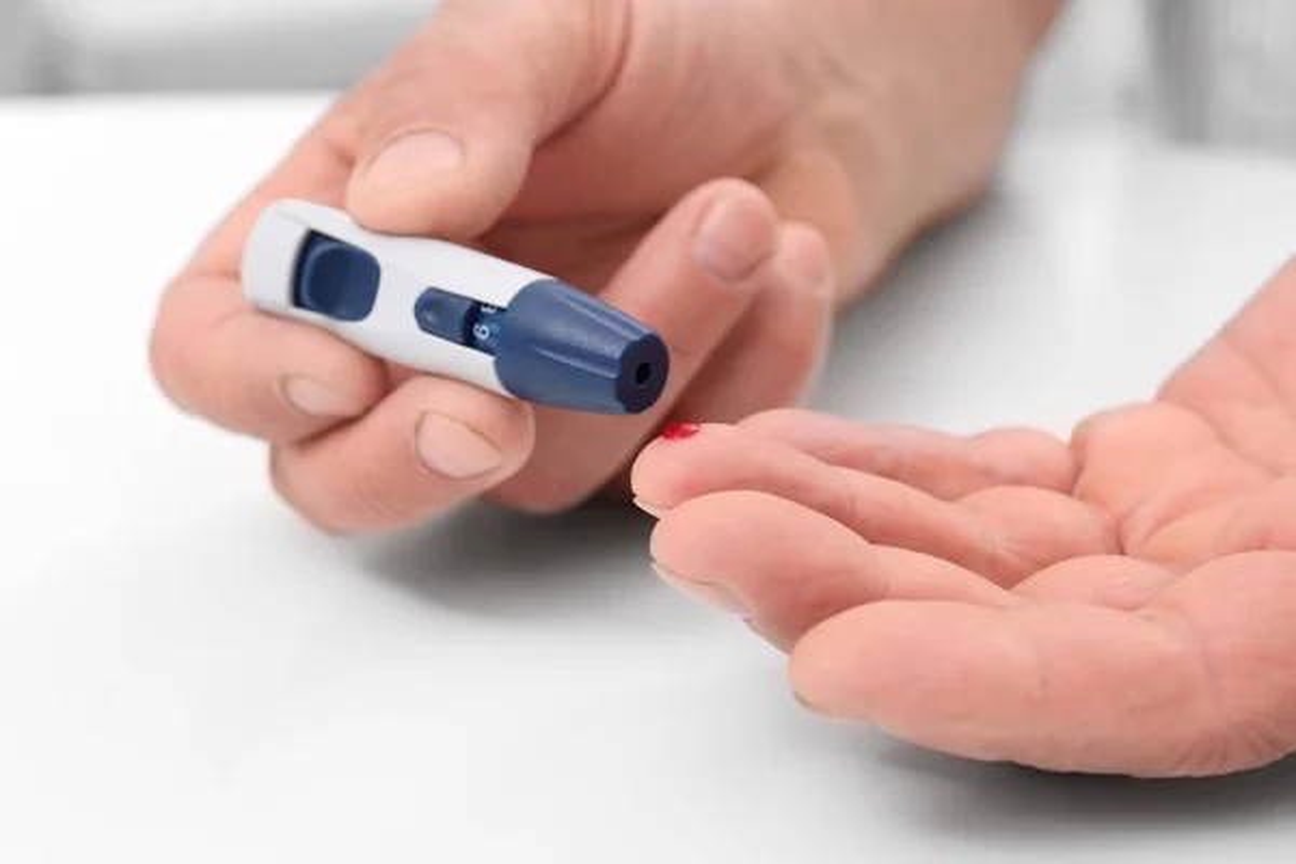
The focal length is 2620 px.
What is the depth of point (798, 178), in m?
0.639
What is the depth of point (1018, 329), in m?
0.635
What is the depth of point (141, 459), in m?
0.588
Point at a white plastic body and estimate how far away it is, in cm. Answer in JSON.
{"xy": [392, 288], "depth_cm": 50.1}
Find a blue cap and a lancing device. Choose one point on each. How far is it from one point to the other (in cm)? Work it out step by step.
Blue cap: at (577, 353), depth ≈ 47.1 cm
Lancing device: at (454, 314), depth ≈ 49.0 cm
Offset in the image plane ≈ 2.5 cm
Depth offset = 49.0 − 47.1 = 1.9 cm
Distance = √(offset in the image plane² + depth offset²) = √(2.5² + 1.9²) = 3.1 cm
